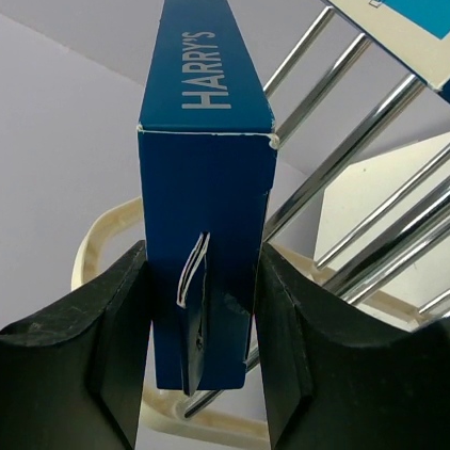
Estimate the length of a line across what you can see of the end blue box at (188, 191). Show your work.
True size ≈ 3.1 cm
Endpoints: (142, 191), (269, 191)
Size in pixels = 269 - 142 = 127 px
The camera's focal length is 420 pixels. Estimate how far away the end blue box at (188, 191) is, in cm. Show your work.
Distance = focal length · true size / size in pixels = 420 · 3.1 / 127 = 10.3 cm
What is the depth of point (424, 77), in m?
0.118
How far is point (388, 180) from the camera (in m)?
0.637
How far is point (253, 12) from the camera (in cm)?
48.4
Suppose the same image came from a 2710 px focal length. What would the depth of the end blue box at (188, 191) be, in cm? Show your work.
Distance = focal length · true size / size in pixels = 2710 · 3.1 / 127 = 66.1 cm
